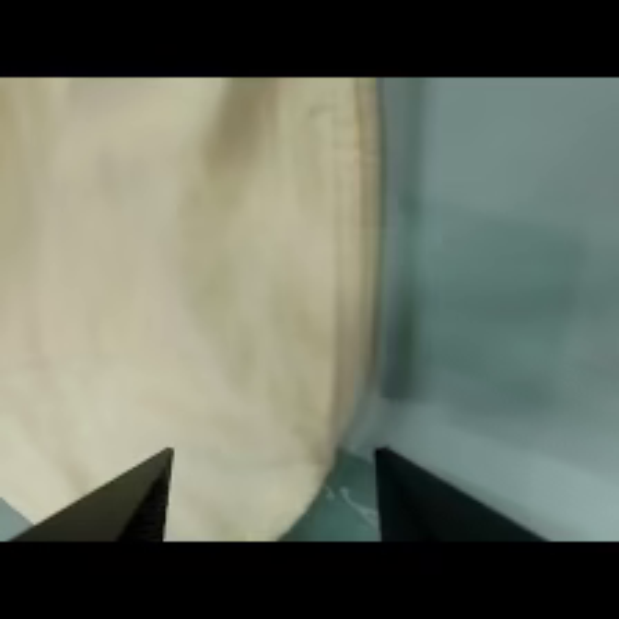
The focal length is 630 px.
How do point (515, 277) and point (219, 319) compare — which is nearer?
point (515, 277)

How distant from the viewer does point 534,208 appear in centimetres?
13.3

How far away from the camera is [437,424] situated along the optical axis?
175 mm

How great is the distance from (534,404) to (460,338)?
2.4 centimetres

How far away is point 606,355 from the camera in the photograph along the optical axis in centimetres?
13.8

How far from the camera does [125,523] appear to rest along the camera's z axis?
14.6 centimetres

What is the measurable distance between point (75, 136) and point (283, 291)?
9.0 centimetres

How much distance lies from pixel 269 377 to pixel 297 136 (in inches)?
3.09

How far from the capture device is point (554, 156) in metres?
0.13

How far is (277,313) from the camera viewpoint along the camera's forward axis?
7.51 inches

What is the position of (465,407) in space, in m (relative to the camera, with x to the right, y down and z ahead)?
(0.052, 0.017, 0.167)

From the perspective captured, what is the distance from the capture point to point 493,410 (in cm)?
16.2

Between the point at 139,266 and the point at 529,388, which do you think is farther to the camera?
the point at 139,266

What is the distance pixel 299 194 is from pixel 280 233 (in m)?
0.01

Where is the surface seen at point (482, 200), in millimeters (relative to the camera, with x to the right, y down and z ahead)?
(47, -31, 139)

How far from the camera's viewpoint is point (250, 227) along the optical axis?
0.18 m

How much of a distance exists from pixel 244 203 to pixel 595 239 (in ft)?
0.30

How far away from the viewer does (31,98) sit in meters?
0.21

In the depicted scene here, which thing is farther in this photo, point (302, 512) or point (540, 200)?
point (302, 512)

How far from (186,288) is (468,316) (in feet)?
0.31

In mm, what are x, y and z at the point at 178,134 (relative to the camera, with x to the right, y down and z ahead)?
(-26, -60, 180)
